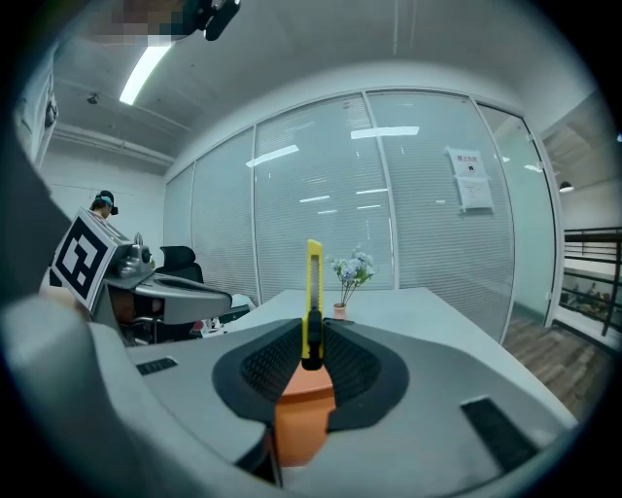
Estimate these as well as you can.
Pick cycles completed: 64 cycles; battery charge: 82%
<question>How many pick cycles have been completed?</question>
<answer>64 cycles</answer>
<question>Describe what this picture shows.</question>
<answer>A gripper holds a yellow utility knife upright over a white table with a small pot of pale blue flowers, in a room with glass partition walls.</answer>
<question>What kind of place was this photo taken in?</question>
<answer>An office-like room with glass partitions</answer>
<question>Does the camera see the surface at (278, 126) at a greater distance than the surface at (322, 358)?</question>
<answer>yes</answer>
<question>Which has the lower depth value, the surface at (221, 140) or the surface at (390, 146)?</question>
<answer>the surface at (390, 146)</answer>
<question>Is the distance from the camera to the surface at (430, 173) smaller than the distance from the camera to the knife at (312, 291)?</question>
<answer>no</answer>
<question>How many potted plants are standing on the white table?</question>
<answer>There is one potted plant on the table.</answer>
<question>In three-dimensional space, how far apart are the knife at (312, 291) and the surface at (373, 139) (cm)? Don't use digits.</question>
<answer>one hundred twenty-five centimetres</answer>
